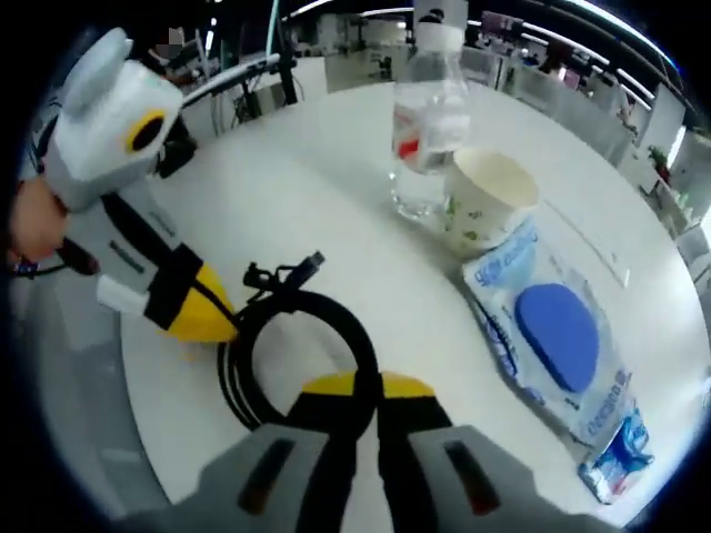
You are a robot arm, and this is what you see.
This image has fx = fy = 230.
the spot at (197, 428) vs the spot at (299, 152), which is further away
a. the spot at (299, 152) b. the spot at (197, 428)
a. the spot at (299, 152)
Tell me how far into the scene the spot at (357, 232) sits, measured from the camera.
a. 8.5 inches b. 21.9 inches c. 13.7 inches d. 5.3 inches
a. 8.5 inches
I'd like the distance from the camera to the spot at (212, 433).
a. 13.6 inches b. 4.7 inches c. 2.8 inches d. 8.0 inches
b. 4.7 inches
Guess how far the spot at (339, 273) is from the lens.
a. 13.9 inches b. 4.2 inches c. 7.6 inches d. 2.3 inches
c. 7.6 inches
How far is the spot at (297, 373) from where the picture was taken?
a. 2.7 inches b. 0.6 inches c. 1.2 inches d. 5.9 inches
d. 5.9 inches
